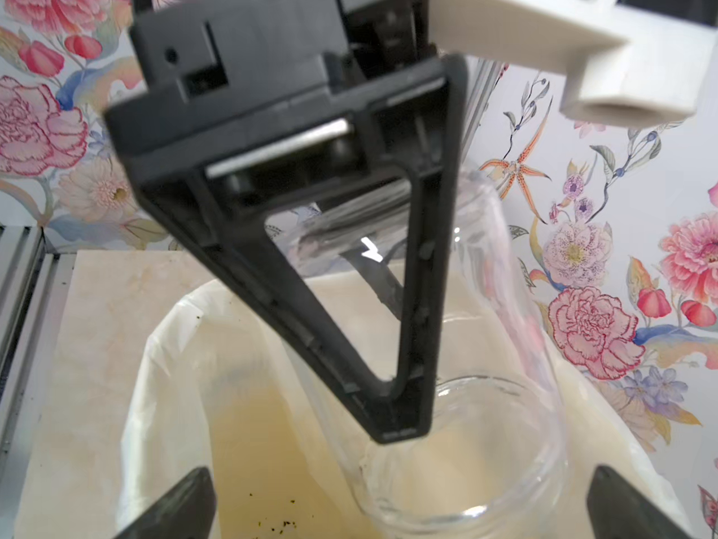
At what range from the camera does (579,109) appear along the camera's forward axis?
11.3cm

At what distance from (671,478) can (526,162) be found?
0.521 meters

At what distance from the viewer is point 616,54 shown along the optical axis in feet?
0.310

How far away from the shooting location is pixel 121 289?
623 millimetres

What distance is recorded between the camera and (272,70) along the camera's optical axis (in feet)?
0.238

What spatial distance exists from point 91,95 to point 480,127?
2.246 feet

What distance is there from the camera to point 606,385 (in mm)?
548

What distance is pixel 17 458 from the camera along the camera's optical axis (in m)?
0.427

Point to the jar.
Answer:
(486, 482)

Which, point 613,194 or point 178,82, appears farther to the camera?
point 613,194

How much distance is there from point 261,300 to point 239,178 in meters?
0.025

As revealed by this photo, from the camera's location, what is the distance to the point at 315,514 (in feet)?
1.271

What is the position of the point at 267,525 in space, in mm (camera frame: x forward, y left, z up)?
(380, 87, -236)

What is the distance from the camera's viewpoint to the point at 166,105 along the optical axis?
74 mm

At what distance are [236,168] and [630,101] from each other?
0.102 m

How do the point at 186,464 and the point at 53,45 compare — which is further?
the point at 53,45

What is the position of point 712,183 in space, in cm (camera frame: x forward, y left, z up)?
(43.2, -44.6, 10.1)

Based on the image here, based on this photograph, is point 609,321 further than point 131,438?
Yes
